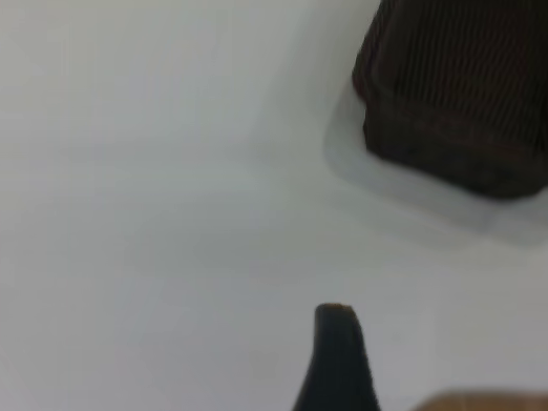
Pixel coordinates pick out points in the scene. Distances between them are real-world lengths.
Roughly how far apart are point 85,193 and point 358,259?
9.11 inches

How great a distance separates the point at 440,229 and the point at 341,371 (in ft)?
1.474

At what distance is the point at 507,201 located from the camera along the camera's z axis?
0.544 meters

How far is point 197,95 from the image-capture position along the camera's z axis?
58.2 centimetres

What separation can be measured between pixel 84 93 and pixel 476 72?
356mm

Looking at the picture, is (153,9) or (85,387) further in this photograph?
(153,9)

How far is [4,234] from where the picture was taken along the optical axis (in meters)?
0.515

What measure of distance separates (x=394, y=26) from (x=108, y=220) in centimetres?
27.0

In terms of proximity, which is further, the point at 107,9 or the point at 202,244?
the point at 107,9

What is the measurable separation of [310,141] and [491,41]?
0.663 feet

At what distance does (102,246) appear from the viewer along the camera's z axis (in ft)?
1.684

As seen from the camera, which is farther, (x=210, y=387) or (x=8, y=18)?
(x=8, y=18)

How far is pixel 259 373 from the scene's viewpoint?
0.474 meters

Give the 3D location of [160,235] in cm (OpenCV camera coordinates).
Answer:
(-9.2, 2.5, 52.0)

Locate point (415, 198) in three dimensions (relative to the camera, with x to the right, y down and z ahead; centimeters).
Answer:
(11.8, -0.6, 54.3)

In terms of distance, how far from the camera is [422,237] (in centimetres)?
52.7

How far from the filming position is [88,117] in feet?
1.862

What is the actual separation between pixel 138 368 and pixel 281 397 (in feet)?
0.352

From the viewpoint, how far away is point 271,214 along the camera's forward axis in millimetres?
531

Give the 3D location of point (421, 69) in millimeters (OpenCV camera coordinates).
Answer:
(134, -124, 593)

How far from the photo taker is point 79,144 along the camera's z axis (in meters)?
0.554
